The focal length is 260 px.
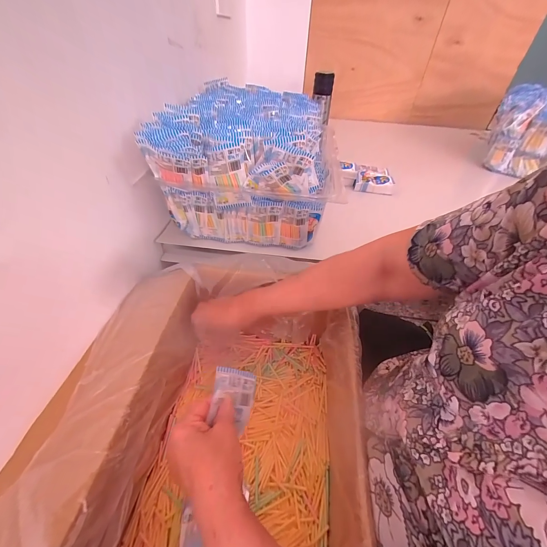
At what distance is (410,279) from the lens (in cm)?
30.6

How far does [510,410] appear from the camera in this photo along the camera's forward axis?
6.87 inches

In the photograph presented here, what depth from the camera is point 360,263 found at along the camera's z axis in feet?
1.11

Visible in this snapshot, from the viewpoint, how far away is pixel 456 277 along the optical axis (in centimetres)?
26.0

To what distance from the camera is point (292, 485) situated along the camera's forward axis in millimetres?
373

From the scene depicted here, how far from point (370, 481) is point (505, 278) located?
220 millimetres

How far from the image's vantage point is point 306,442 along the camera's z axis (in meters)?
0.41

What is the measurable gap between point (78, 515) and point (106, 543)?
1.80 inches

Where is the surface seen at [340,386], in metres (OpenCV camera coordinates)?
(0.088, 0.148, 0.347)

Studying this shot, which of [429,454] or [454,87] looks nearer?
[429,454]

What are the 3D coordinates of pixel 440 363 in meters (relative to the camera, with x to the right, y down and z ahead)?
(0.140, 0.075, 0.222)

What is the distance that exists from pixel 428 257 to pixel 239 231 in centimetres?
33.5

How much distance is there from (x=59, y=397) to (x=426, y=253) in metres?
0.45

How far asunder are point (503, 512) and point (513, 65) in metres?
1.68

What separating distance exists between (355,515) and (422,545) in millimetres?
56

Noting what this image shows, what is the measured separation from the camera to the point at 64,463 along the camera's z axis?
24.9cm

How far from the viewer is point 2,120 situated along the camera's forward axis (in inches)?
17.50

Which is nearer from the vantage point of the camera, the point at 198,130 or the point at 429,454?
the point at 429,454

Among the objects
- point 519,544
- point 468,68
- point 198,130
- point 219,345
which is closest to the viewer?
point 519,544

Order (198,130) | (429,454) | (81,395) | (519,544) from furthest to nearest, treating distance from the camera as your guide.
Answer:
(198,130), (81,395), (429,454), (519,544)

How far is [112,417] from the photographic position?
0.909ft

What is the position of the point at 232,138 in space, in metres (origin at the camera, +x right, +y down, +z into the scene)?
(-0.063, -0.206, 0.404)

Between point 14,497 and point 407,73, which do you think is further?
point 407,73
